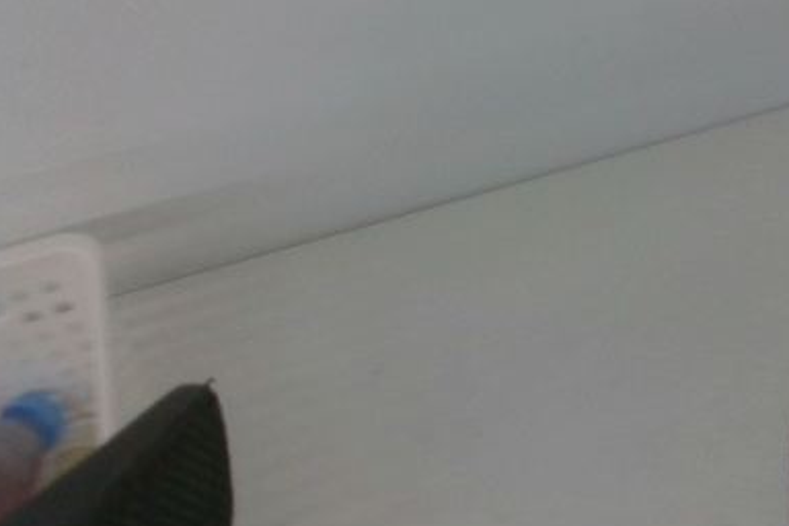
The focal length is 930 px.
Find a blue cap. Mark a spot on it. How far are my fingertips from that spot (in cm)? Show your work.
Where the fingertips would meet: at (522, 432), depth ≈ 11.9 cm
Blue cap: at (33, 409), depth ≈ 50.0 cm
Forward = object depth - fingertip depth = 50.0 - 11.9 = 38.1 cm
Right of the fingertips ≈ -24.9 cm
Down from the fingertips ≈ 7.9 cm
Distance = √(forward² + right² + down²) = √(38.1² + (-24.9)² + 7.9²) = 46.2 cm
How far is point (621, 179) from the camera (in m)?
0.65
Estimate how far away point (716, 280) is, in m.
0.58
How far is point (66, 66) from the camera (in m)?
0.49
